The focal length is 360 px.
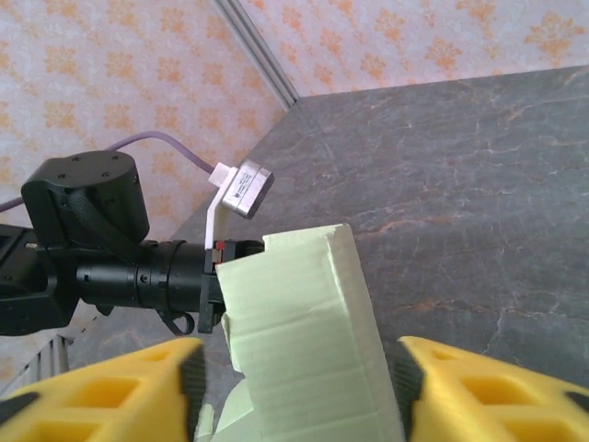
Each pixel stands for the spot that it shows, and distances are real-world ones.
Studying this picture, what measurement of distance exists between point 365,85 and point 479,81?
0.235m

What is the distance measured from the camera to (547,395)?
0.205 ft

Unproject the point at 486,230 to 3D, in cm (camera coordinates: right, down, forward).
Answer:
(17.6, 1.2, 33.5)

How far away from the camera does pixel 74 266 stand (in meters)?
0.270

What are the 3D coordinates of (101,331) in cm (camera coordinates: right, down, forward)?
(-34.3, 19.7, 62.2)

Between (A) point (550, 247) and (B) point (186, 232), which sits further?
(B) point (186, 232)

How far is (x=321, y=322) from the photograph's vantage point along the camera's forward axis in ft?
0.436

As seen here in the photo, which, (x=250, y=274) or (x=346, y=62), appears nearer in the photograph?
(x=250, y=274)

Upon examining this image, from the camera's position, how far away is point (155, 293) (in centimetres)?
27.3

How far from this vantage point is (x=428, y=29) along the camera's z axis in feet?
1.673

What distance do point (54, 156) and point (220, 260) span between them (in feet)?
1.870

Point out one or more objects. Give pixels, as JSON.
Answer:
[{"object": "box", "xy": [305, 341]}]

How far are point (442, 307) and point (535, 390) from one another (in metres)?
0.262

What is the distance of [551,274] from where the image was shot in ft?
0.909

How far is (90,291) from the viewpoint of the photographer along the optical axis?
0.275 m

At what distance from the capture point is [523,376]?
69mm

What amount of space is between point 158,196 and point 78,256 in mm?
527

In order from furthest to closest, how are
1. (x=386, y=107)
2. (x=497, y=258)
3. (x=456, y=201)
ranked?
(x=386, y=107)
(x=456, y=201)
(x=497, y=258)
